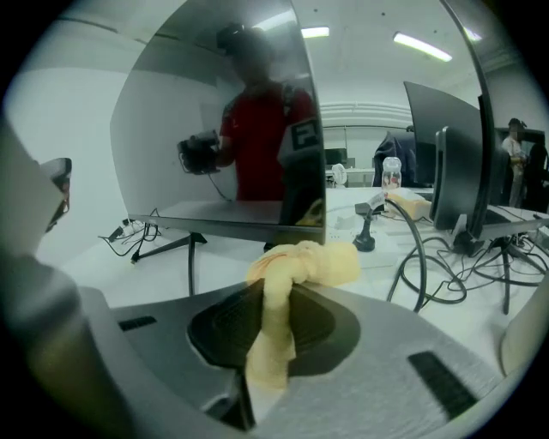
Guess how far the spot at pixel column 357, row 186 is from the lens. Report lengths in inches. 116.8 inches.
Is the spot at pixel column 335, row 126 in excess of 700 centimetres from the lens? No.
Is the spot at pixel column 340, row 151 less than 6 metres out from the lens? Yes.
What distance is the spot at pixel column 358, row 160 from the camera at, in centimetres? 273.8 centimetres.
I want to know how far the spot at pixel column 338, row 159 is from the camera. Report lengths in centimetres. 263.8 centimetres.
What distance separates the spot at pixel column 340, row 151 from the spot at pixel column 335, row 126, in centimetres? 76.5 centimetres.
